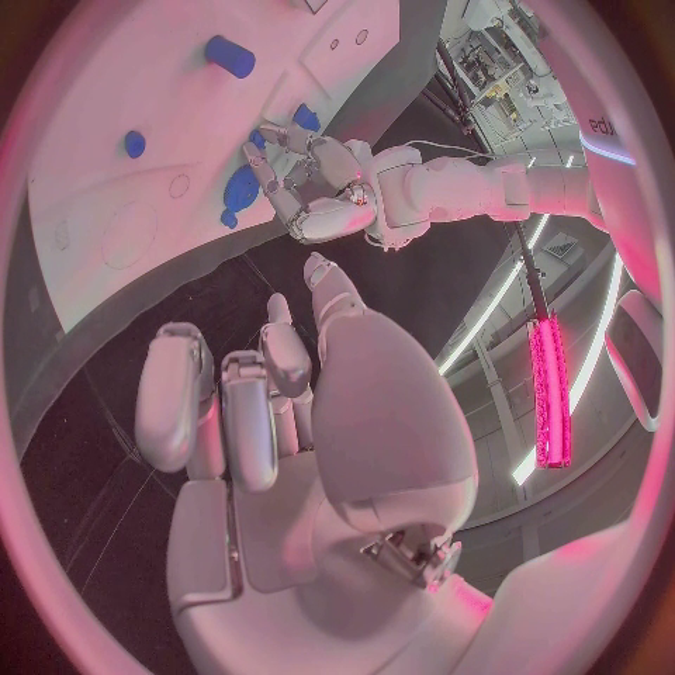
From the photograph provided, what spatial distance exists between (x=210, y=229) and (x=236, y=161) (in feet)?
0.311

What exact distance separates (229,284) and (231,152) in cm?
78.2

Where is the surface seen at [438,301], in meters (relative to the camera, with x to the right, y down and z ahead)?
(0.638, -0.167, 1.017)

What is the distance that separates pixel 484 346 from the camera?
2088 mm

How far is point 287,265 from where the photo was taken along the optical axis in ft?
3.323

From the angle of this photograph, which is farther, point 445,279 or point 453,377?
point 453,377

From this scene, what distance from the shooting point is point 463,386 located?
2270 millimetres

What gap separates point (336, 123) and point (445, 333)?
3.707 feet

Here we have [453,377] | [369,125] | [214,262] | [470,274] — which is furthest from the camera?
[453,377]

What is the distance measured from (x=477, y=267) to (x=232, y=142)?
1.285 m

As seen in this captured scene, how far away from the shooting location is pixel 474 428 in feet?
6.383

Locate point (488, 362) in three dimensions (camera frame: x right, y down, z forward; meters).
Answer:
(1.991, 0.257, 1.895)

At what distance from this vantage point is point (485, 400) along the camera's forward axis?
190.6cm

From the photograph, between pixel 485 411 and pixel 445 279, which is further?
pixel 485 411

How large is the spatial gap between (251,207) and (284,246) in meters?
0.731

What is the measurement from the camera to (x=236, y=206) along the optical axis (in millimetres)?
223

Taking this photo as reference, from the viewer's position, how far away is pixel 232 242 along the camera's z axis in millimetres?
325

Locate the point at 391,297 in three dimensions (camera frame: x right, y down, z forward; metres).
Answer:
(0.338, -0.175, 1.014)

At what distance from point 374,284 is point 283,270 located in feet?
1.669

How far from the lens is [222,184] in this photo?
0.192 m

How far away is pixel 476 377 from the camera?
2154mm

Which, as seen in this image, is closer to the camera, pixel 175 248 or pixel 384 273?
pixel 175 248

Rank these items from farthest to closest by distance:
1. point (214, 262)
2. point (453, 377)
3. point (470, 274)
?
point (453, 377), point (470, 274), point (214, 262)
